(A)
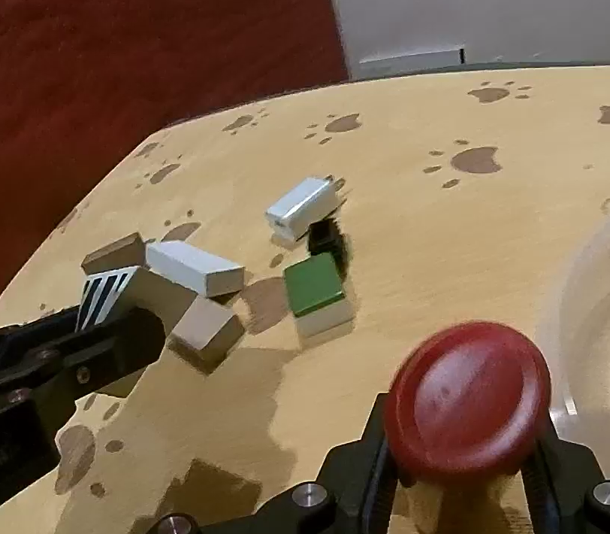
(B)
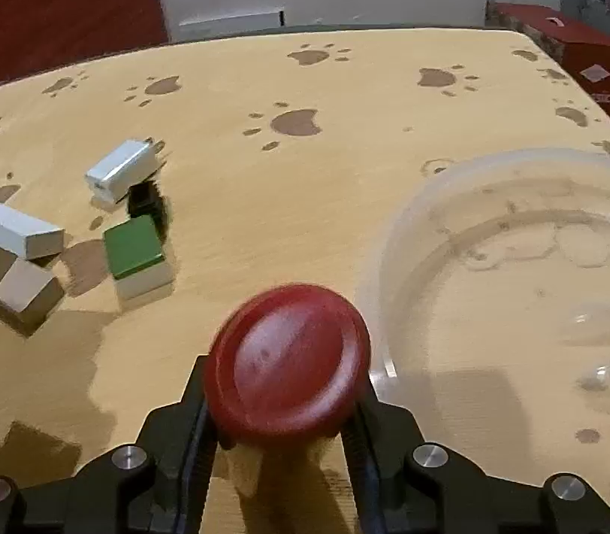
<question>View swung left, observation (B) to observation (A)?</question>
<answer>yes</answer>
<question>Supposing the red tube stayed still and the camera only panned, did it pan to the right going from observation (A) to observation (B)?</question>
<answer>yes</answer>
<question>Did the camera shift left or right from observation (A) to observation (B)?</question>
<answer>right</answer>
